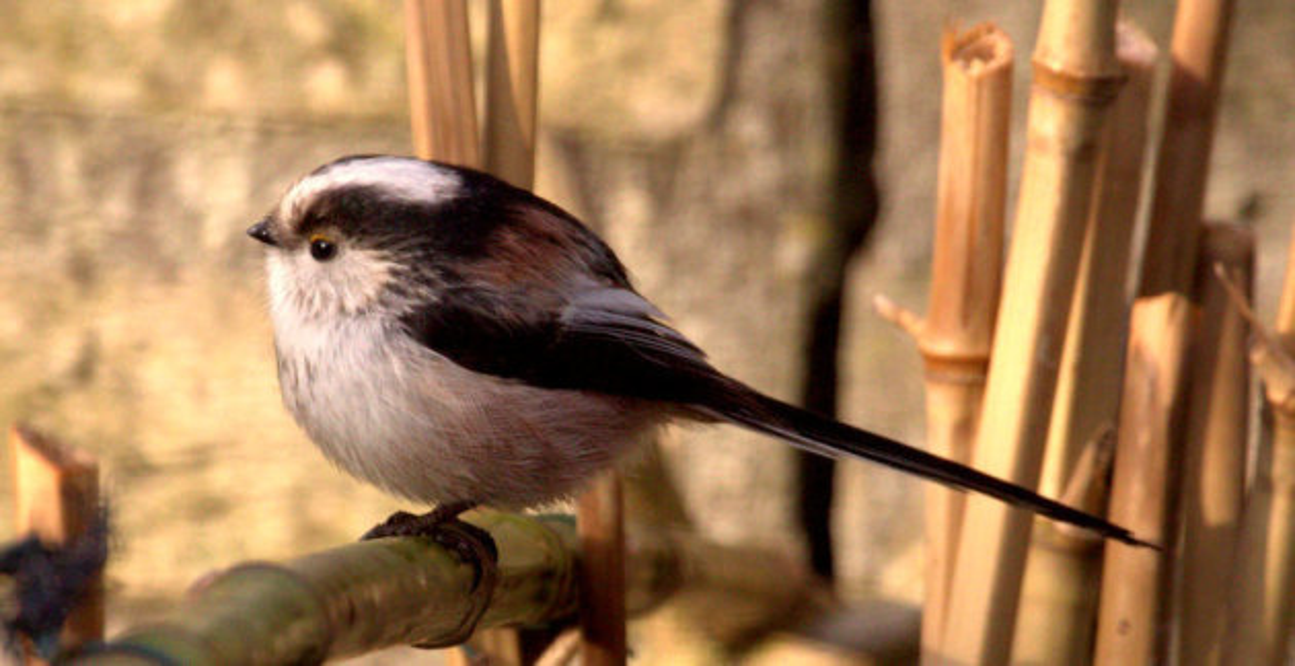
Please check if the bird's width goes beyond 3cm. Write 1 for yes and 0 for no.

1

